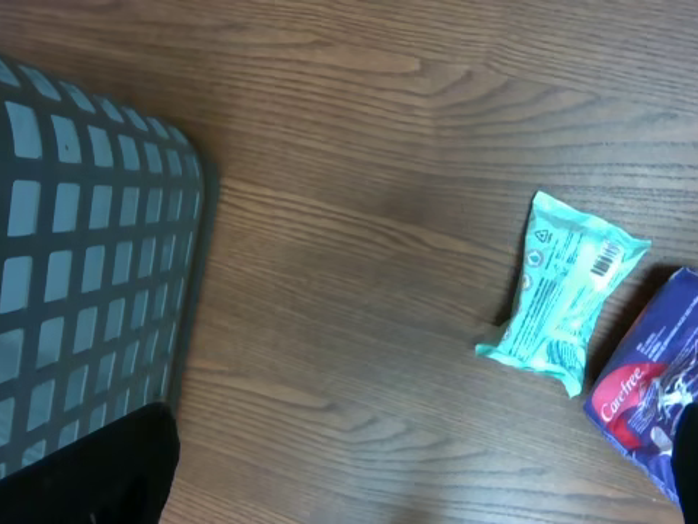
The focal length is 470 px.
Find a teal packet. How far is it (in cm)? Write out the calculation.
Pixel: (583, 253)
Edges: (524, 368), (594, 216)
Size in the image = √((594 − 524)² + (368 − 216)²) = 167 px
Actual size ≈ 12.0 cm
Depth = focal length × actual size / size in the image = 470 × 12.0 / 167 = 33.8 cm
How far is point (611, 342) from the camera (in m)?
0.354
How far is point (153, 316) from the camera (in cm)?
33.1
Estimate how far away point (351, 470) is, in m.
0.406
